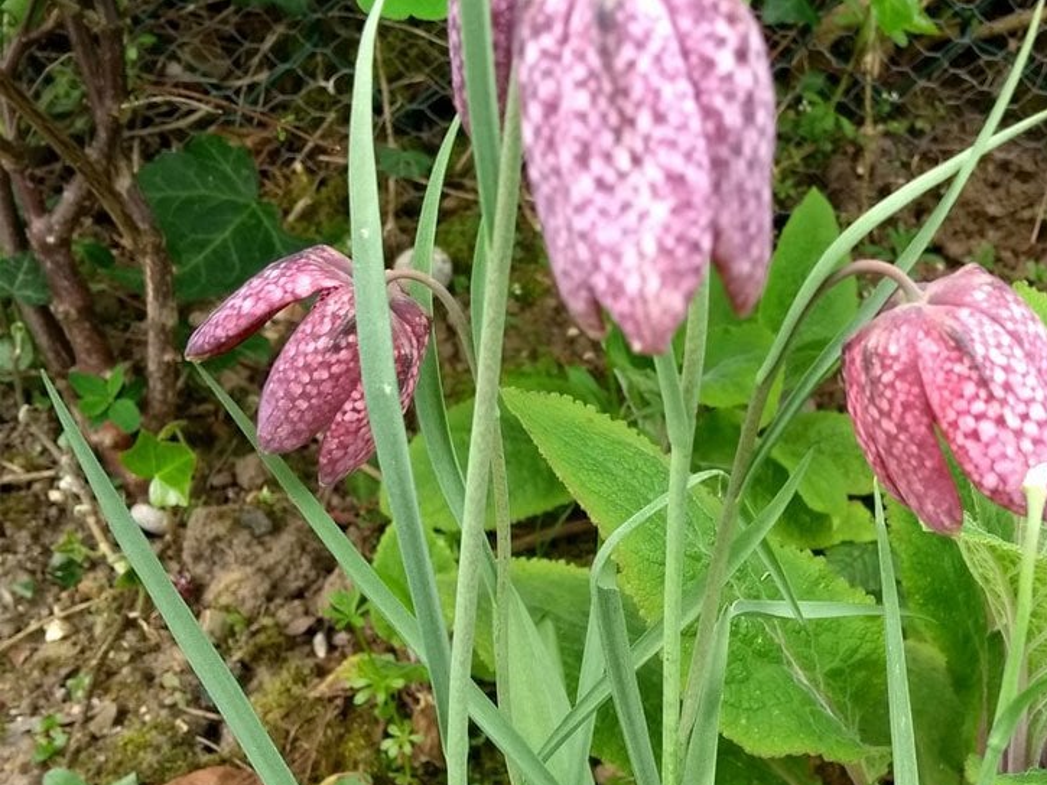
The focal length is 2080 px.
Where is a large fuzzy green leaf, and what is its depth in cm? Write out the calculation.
Pixel: (764, 650)
Endpoints: (524, 393), (880, 756)
Size in pixels = sqrt((880 - 524)^2 + (756 - 393)^2) = 508 px
True size ≈ 10.0 cm
Depth = focal length * true size / size in pixels = 2080 * 10.0 / 508 = 40.9 cm
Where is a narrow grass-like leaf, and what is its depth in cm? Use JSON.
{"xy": [381, 377], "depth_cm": 28.0}
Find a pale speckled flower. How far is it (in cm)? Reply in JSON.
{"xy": [647, 132], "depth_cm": 22.1}
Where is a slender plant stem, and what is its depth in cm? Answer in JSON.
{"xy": [991, 756], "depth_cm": 27.1}
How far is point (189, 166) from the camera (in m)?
0.54
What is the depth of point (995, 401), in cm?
26.3
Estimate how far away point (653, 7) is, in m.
0.22
